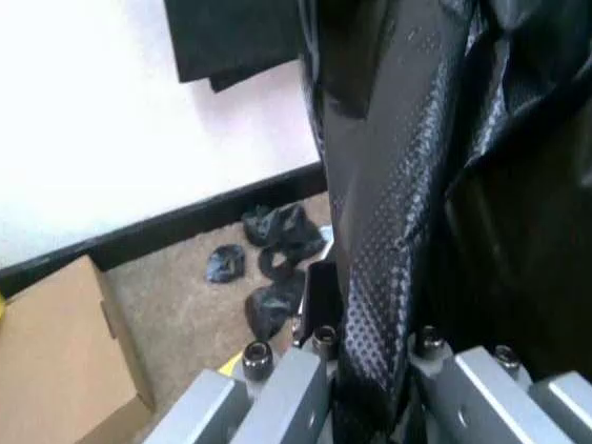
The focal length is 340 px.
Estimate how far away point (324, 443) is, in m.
0.090
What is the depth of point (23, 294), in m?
0.431
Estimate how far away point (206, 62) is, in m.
0.344
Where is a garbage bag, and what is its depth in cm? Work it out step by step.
Position in the image: (227, 260)
Edges: (208, 263), (244, 263)
Apparent size = 244 - 208 = 36 px
Real size ≈ 5.5 cm
Distance = focal length * real size / apparent size = 340 * 5.5 / 36 = 51.9 cm
